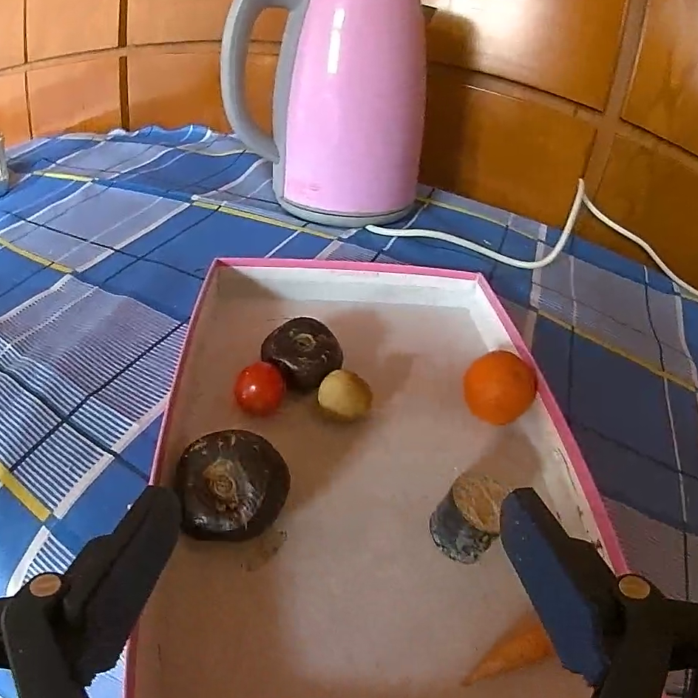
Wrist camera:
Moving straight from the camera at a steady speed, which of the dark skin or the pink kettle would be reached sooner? the dark skin
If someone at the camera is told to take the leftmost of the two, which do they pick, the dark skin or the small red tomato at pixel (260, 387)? the small red tomato
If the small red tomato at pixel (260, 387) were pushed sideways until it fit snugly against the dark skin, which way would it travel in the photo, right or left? right
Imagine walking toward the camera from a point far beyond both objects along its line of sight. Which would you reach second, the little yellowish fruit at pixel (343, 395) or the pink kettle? the little yellowish fruit
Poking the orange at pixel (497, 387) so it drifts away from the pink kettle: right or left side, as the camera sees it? left
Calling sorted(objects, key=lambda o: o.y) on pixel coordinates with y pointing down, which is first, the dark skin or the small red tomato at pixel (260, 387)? the small red tomato
